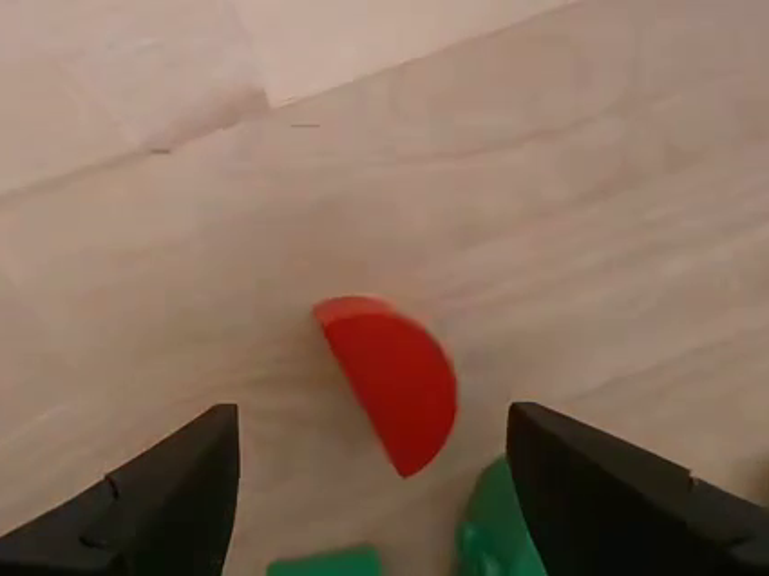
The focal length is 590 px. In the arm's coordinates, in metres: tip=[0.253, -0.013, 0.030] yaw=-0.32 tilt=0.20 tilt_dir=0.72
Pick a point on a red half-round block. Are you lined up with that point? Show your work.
Red half-round block: pixel (389, 379)
Where the gripper would land: (338, 380)
Gap right in the picture ≈ 0.006 m
Gap up in the picture ≈ 0.008 m
Picture right, in the arm's axes = (cos(yaw), sin(yaw)) = (cos(-0.32), sin(-0.32)) = (0.949, -0.315)
Picture up, in the arm's axes = (-sin(yaw), cos(yaw)) = (0.315, 0.949)
Move = gap right · picture right + gap up · picture up = 0.006 · (0.949, -0.315) + 0.008 · (0.315, 0.949) = (0.008, 0.006) m
Goal = tip + move = (0.253, -0.013) + (0.008, 0.006) = (0.261, -0.007) m
Distance to move = √(0.008² + 0.006²) = 0.010 m
Lined up (within 0.02 m)? 0.010 < 0.02, so yes
